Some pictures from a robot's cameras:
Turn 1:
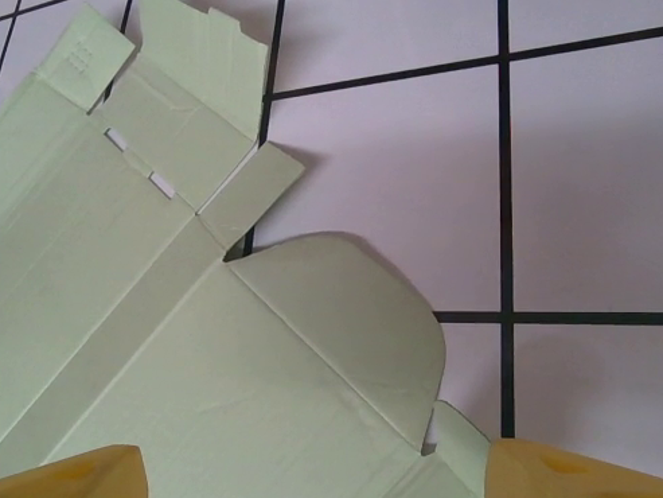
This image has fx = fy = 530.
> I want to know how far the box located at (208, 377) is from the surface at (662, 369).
15.2 cm
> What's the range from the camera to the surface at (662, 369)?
15.5 cm
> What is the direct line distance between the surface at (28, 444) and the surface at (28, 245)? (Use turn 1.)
10.1 cm
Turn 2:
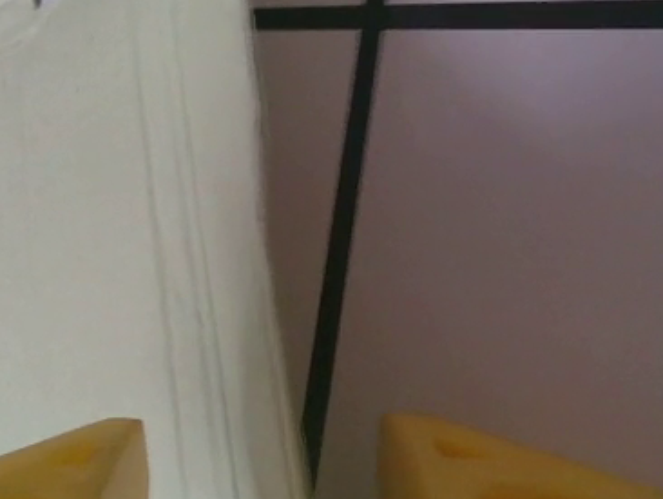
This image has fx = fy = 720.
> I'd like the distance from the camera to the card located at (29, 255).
13.9 cm
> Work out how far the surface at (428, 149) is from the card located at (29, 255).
8.3 cm
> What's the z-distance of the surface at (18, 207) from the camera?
14.1 cm
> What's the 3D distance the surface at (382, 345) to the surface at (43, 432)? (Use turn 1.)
15.6 cm
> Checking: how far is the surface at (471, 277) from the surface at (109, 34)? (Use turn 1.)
24.3 cm
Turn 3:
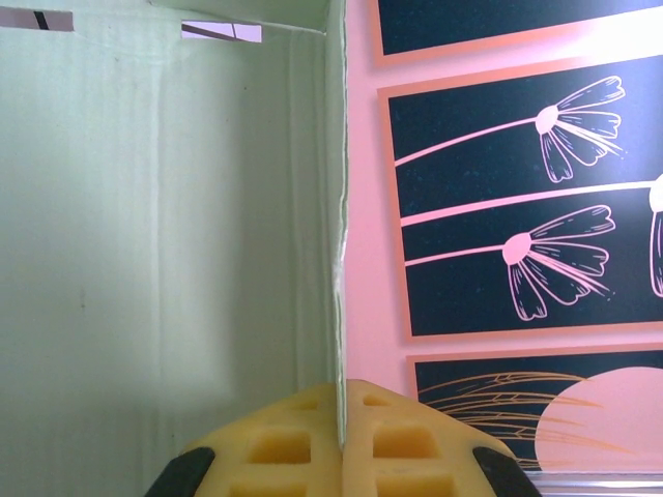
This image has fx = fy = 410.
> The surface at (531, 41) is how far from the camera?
41.1 cm
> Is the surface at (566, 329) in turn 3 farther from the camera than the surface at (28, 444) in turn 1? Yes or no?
yes
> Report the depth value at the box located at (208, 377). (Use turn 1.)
20.4 cm
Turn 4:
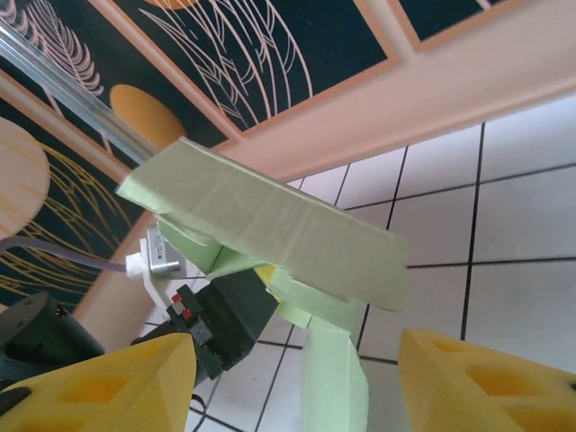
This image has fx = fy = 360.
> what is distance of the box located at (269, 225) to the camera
11.6 cm
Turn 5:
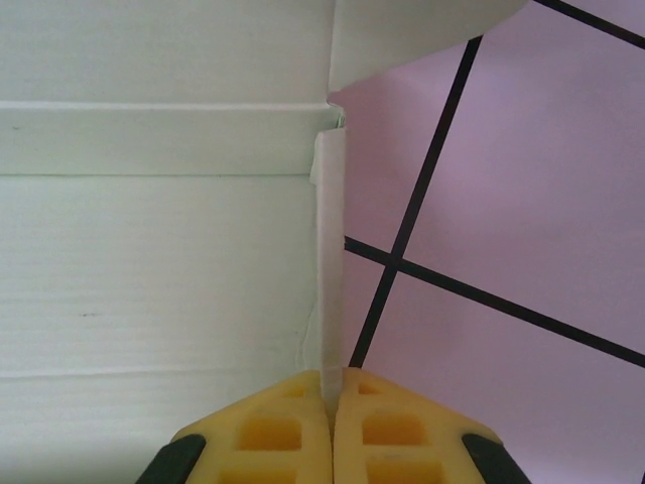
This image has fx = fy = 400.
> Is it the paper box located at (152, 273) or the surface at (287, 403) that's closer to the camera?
the surface at (287, 403)
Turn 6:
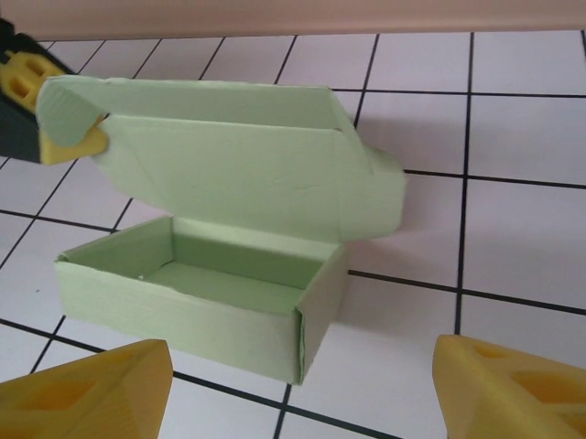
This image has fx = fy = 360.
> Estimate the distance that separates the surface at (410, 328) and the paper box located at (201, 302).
14.4 cm
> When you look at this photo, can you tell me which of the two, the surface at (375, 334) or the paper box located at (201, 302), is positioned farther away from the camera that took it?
the surface at (375, 334)
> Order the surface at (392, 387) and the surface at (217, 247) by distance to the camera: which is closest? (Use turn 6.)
the surface at (392, 387)
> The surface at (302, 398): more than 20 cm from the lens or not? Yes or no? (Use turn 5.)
no
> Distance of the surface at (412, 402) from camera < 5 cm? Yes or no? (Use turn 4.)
no
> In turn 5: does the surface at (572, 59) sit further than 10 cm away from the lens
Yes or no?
yes
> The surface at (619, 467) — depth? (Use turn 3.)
60.0 cm
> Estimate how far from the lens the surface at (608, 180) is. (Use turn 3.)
45.2 cm
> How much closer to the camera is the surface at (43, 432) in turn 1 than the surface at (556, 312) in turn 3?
29.7 cm
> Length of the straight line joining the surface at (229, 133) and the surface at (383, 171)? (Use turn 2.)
2.8 cm
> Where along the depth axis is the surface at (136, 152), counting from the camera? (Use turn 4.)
79.7 cm
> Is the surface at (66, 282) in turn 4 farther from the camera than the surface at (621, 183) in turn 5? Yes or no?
yes
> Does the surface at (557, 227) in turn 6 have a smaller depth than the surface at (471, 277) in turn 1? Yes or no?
no
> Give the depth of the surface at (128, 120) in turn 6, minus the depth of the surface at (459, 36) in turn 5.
8.7 cm
